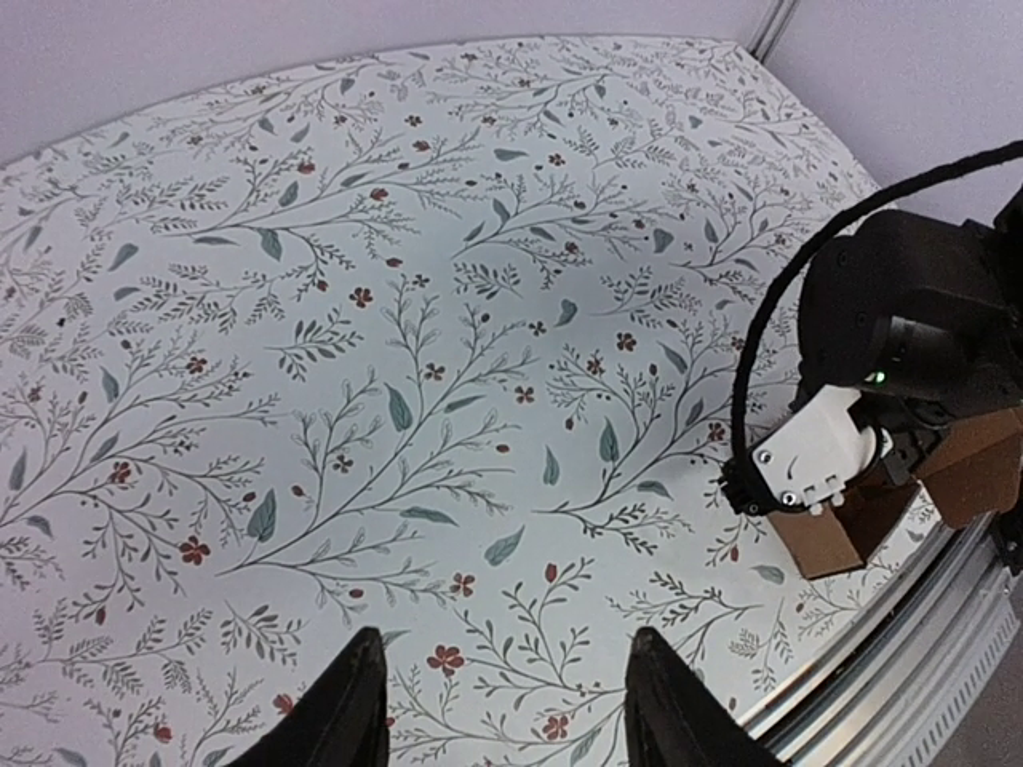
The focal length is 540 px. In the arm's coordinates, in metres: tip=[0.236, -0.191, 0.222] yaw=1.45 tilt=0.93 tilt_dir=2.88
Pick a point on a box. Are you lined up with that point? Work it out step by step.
Box: at (971, 475)
Where the gripper would land if it went straight down: (434, 642)
Offset right in the picture ≈ 0.342 m
Offset up in the picture ≈ 0.073 m
Picture right, in the arm's axes = (cos(yaw), sin(yaw)) = (cos(1.45), sin(1.45)) = (0.121, 0.993)
Picture up, in the arm's axes = (-sin(yaw), cos(yaw)) = (-0.993, 0.121)
Move = offset right × picture right + offset up × picture up = 0.342 × (0.121, 0.993) + 0.073 × (-0.993, 0.121) = (-0.031, 0.348) m
Goal = tip + move = (0.236, -0.191) + (-0.031, 0.348) = (0.205, 0.157) m
Length of the move = √((-0.031)² + 0.348²) = 0.349 m
Lined up (within 0.02 m)? 0.349 ≥ 0.02, so no
